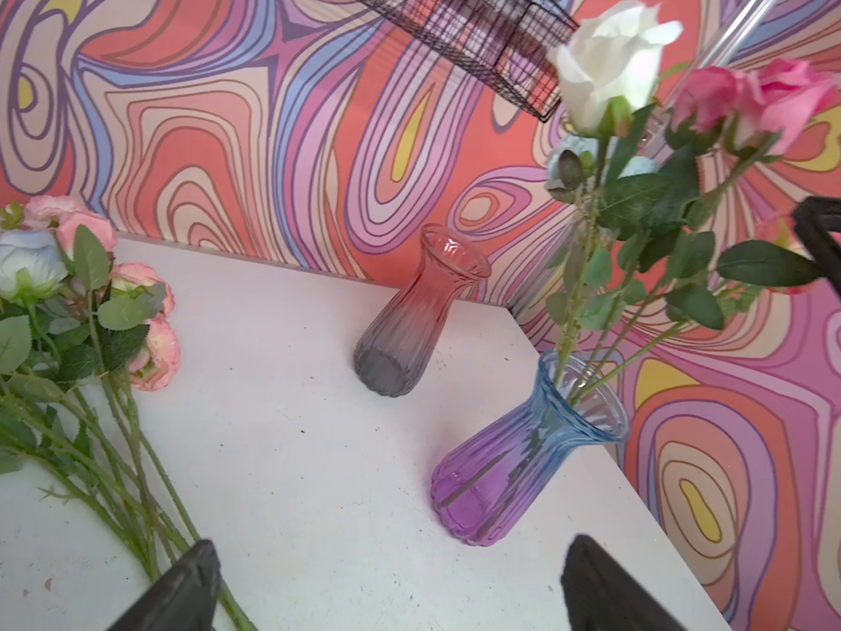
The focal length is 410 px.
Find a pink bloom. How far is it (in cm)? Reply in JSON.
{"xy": [155, 364], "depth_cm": 41.3}
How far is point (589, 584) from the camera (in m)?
0.084
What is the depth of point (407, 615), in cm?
39.4
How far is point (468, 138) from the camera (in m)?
0.698
